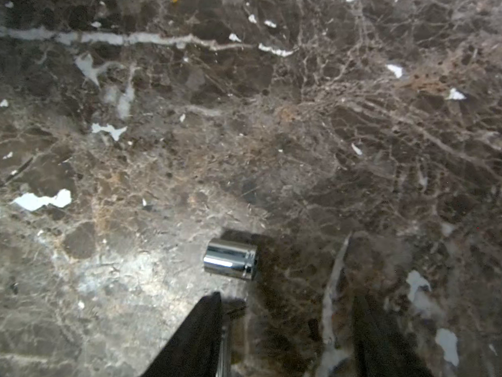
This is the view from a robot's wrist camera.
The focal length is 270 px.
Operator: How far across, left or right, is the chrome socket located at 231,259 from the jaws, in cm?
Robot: left 2.2 cm
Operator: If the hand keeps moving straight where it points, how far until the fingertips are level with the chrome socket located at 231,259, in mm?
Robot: approx. 17 mm
